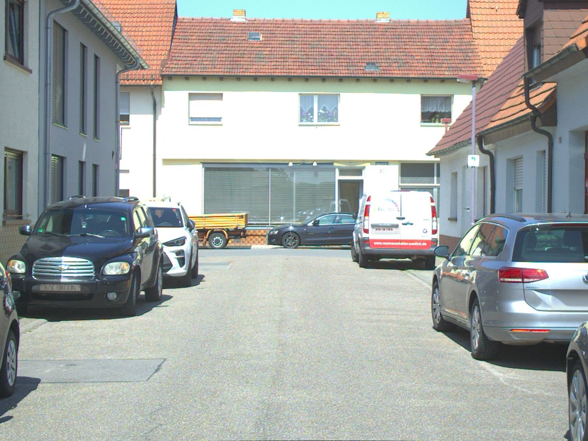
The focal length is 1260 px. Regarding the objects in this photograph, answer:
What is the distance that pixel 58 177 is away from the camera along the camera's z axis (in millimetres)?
25897

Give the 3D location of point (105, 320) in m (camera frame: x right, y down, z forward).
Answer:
(-2.55, 1.34, 17.03)

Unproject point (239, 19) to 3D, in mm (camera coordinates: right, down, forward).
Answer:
(-2277, -8391, 52981)

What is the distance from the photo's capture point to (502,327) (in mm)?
11996

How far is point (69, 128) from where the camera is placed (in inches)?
1084

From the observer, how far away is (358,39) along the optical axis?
2029 inches

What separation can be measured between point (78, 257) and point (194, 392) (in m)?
6.53

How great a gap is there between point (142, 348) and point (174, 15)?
39880 mm

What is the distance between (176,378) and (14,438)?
113 inches

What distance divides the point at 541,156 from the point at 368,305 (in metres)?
6.91

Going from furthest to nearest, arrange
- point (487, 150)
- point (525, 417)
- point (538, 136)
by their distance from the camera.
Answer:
point (487, 150), point (538, 136), point (525, 417)

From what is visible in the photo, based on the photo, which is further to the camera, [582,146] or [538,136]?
[538,136]

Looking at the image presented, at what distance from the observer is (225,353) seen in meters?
12.9

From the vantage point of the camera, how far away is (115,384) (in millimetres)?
10898

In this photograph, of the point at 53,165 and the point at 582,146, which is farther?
the point at 53,165

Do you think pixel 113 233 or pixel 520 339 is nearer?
pixel 520 339

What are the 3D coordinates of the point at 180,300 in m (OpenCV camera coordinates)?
(-1.83, 1.28, 20.35)

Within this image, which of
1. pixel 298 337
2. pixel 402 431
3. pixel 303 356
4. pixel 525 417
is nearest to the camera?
pixel 402 431

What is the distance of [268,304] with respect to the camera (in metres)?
19.0

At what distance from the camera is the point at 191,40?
51220mm

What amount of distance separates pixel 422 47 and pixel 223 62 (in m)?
8.11

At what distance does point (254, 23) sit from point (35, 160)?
29472 mm

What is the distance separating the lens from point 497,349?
482 inches
